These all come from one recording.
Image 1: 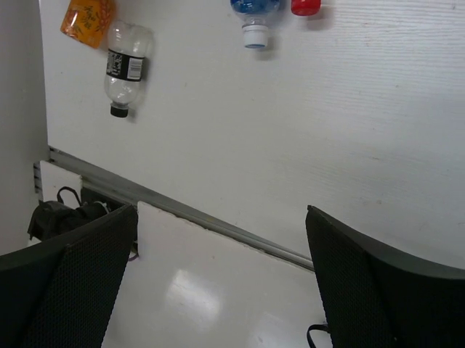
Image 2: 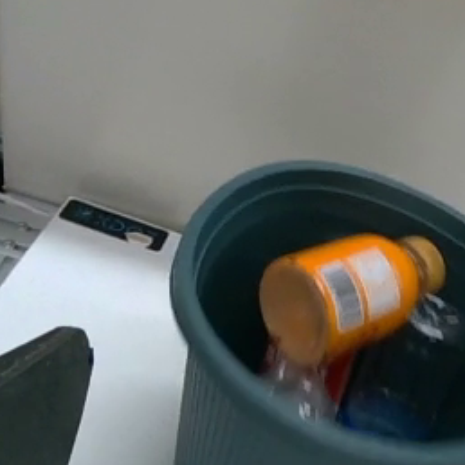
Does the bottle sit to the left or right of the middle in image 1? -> left
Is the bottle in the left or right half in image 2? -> right
